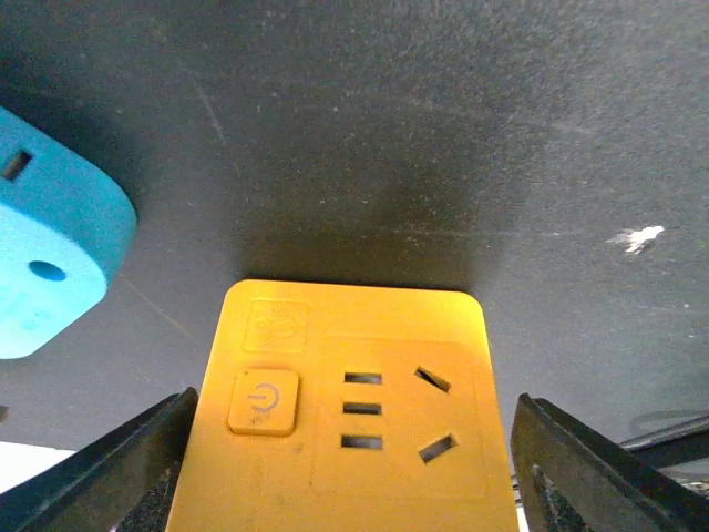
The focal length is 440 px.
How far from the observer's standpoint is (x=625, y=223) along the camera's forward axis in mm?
85

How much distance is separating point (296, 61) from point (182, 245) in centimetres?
5.0

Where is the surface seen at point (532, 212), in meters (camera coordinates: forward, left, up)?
(0.083, -0.034, 0.011)

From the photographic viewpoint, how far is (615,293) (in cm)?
10.4

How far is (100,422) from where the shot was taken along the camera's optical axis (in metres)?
0.196

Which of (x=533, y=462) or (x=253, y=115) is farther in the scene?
(x=533, y=462)

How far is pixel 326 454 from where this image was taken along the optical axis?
0.077m

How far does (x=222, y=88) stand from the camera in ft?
0.209

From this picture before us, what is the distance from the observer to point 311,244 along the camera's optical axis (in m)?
0.092

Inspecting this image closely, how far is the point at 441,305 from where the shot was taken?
99mm

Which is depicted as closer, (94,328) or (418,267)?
(418,267)

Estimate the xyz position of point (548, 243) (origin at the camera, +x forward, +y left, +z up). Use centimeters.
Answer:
(9.0, -4.0, 0.5)

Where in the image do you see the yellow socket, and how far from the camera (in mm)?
[355, 411], 82 mm

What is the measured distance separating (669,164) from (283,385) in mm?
79

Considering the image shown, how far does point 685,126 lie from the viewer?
0.067 m

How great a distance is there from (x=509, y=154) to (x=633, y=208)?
30 mm

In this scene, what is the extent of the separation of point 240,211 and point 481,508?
0.069 m

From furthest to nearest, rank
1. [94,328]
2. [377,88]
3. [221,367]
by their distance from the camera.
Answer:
[94,328]
[221,367]
[377,88]
